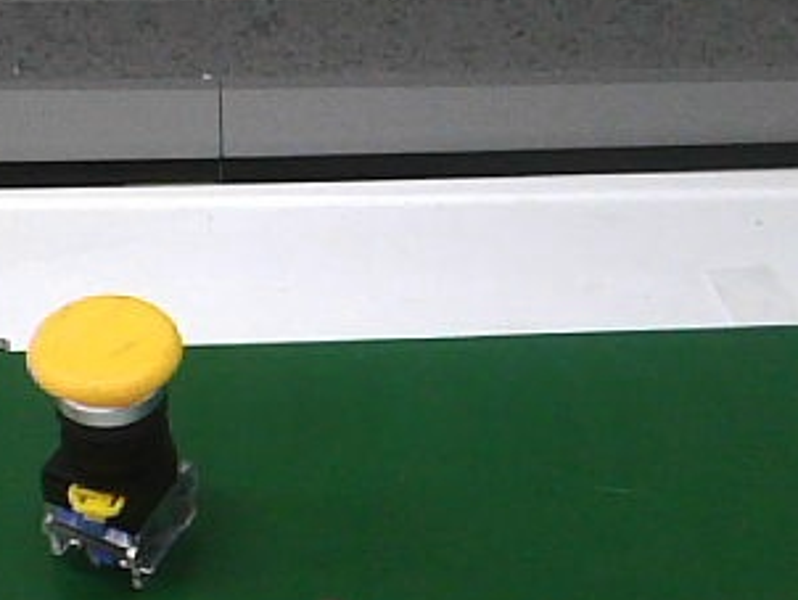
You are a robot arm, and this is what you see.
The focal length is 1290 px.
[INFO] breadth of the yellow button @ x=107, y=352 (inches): 1.5
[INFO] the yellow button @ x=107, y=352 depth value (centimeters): 31.7
